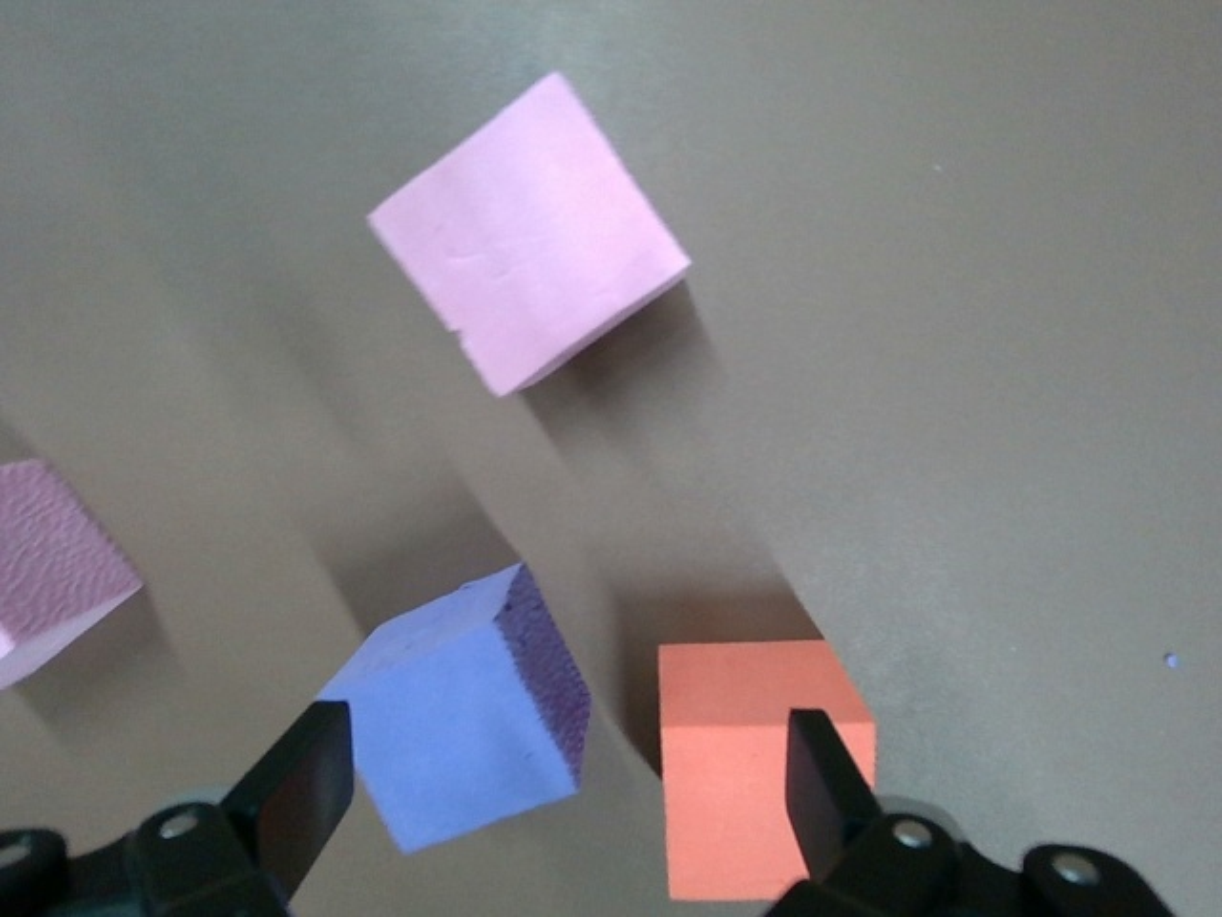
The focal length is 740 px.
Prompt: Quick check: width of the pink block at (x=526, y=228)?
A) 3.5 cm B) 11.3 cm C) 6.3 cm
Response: C)

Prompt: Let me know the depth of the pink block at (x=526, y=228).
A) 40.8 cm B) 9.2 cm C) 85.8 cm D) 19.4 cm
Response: D)

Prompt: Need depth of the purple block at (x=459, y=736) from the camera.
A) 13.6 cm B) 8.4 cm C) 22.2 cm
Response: C)

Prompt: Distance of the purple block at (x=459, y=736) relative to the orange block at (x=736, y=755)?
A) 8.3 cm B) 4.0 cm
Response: A)

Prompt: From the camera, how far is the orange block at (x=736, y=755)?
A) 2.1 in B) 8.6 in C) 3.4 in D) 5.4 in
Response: B)

